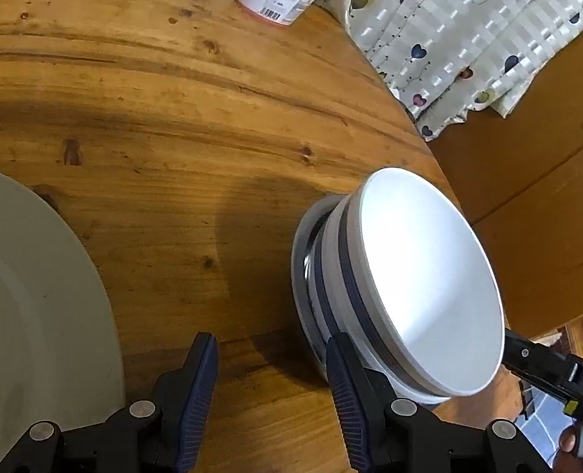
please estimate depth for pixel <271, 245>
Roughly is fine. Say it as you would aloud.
eight inches

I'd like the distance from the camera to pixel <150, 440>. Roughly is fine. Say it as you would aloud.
three inches

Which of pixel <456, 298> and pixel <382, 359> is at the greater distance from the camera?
pixel <456, 298>

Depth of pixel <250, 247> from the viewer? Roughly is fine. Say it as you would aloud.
eight inches

